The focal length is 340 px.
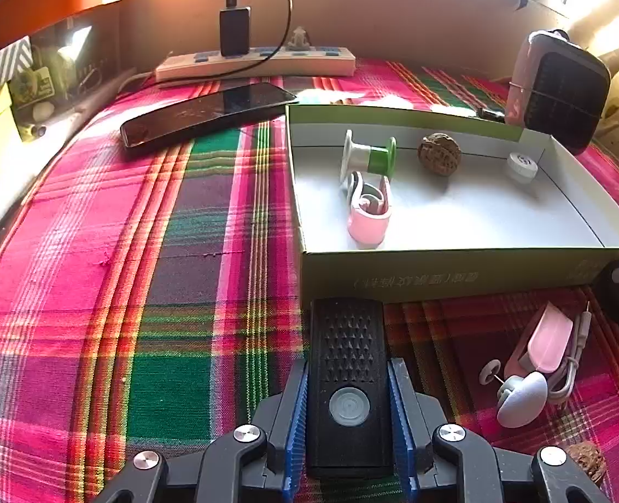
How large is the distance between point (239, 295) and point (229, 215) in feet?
0.192

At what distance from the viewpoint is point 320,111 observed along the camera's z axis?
22.5 cm

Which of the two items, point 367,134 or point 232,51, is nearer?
point 367,134

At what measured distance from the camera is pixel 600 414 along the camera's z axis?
0.107 meters

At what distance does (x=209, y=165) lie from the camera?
9.03 inches

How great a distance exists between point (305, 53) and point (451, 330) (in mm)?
384

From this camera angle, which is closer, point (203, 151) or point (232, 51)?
point (203, 151)

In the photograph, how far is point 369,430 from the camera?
0.093 m

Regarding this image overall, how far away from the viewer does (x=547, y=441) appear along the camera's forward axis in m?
0.102

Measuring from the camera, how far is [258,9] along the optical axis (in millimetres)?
448

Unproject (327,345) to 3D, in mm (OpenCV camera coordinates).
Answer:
(6, 33, 116)

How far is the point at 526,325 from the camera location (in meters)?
0.145

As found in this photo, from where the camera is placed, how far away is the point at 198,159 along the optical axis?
236mm

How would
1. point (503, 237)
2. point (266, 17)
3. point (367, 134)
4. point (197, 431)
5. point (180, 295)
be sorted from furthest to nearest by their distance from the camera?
point (266, 17) → point (367, 134) → point (503, 237) → point (180, 295) → point (197, 431)

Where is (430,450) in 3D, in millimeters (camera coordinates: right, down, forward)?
(28, 47, 67)

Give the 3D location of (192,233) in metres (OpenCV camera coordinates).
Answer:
(-0.066, -0.011, 0.182)

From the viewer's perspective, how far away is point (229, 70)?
37.2 cm

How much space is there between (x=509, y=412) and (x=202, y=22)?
628 mm

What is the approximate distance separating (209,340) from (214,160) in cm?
14.4

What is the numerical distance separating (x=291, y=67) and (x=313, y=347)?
37.5 cm

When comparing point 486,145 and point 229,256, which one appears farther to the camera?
point 486,145

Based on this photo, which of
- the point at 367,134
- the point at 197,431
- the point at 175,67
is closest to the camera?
the point at 197,431

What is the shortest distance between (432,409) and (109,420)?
124 mm
